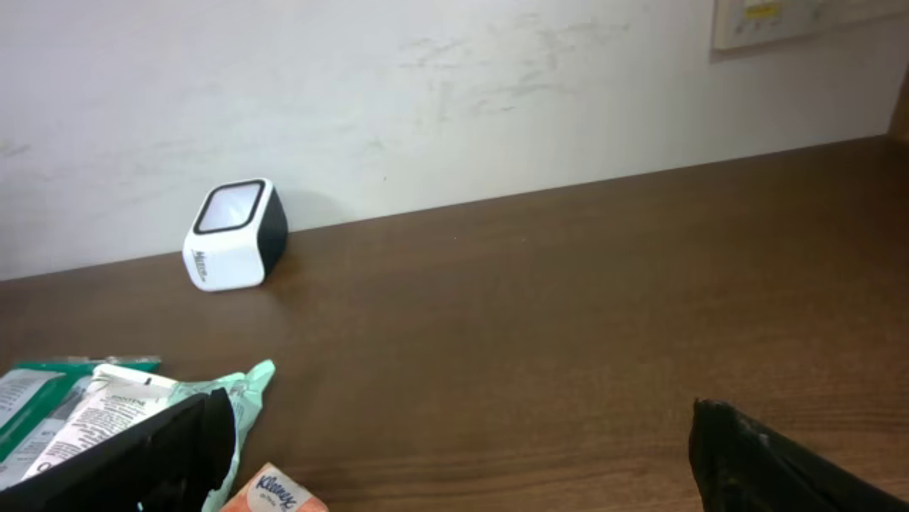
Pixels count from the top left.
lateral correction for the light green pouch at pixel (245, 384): Left
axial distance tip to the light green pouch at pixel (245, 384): 20.9 cm
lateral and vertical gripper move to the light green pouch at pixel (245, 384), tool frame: Left: 16.1 cm and down: 16.9 cm
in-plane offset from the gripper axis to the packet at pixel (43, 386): Left: 33.6 cm and down: 18.3 cm
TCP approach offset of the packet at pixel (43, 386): 22.2 cm
